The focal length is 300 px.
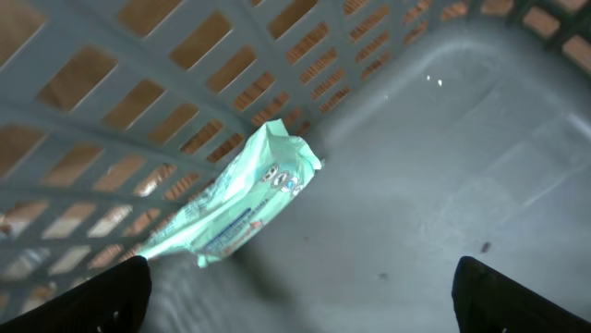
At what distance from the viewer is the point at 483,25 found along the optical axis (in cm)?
20.9

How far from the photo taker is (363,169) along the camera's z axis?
231mm

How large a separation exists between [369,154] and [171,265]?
0.626 ft

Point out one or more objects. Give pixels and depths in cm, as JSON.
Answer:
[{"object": "pale green packet", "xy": [235, 208], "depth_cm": 19.4}, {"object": "grey basket", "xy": [462, 166], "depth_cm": 21.1}]

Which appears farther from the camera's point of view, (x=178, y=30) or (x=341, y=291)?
(x=341, y=291)

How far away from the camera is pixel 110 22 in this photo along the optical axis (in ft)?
0.288

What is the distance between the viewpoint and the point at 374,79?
0.727ft

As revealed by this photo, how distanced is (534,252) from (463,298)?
0.485ft

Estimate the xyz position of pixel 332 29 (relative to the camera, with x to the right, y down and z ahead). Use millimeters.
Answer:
(18, -70, 150)

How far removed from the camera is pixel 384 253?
218 mm

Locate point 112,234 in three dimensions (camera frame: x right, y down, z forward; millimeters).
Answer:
(-112, 41, 180)

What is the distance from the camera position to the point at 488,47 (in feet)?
0.696

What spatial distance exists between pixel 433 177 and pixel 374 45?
3.99 inches

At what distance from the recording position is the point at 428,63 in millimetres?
224

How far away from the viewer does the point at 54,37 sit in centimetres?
8.3

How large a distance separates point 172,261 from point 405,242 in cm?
19.2

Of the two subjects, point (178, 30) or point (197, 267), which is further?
point (197, 267)

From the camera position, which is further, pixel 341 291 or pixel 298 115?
pixel 341 291
